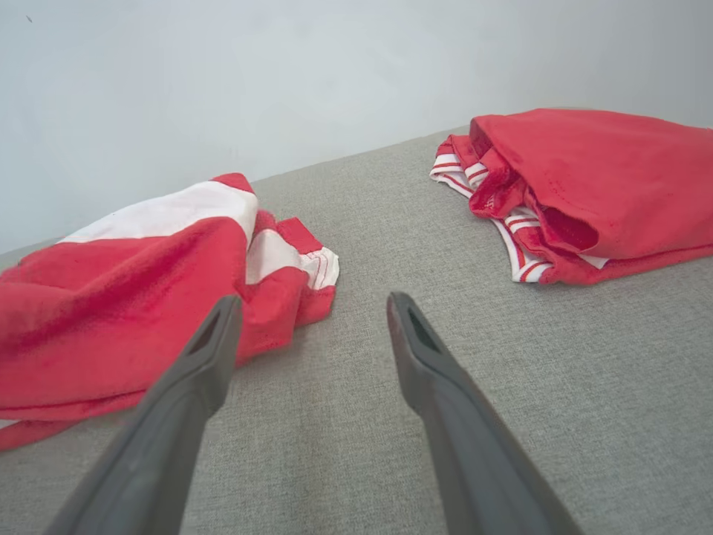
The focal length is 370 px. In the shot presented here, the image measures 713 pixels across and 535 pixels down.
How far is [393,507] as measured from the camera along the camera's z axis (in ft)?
0.465

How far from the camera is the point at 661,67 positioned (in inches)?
23.61

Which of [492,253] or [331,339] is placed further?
[492,253]

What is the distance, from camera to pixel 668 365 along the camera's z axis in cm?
16.9

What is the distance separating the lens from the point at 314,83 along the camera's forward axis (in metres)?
0.542

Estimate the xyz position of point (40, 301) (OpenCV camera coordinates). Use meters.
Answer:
(-0.166, 0.017, 0.173)

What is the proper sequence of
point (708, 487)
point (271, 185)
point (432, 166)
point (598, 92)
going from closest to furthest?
point (708, 487), point (432, 166), point (271, 185), point (598, 92)

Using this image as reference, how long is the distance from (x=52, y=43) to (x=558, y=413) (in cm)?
68.7

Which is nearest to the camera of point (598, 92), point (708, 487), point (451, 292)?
point (708, 487)

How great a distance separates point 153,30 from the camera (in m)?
0.474

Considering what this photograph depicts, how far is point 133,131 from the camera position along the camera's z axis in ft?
1.749

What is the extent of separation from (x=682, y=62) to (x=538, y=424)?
28.66 inches

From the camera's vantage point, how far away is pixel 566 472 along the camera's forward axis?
14.3cm

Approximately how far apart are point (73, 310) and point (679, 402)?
0.293 m

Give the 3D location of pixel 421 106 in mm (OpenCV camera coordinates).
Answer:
(99, -248, 583)

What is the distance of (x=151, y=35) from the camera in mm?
476

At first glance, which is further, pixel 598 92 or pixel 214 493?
pixel 598 92

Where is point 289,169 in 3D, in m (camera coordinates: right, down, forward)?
(-0.111, -0.163, 0.602)

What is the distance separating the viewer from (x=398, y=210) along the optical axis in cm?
29.6

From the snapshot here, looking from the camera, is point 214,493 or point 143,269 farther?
point 143,269

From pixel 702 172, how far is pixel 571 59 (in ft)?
1.455

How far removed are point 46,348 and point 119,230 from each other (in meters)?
0.091
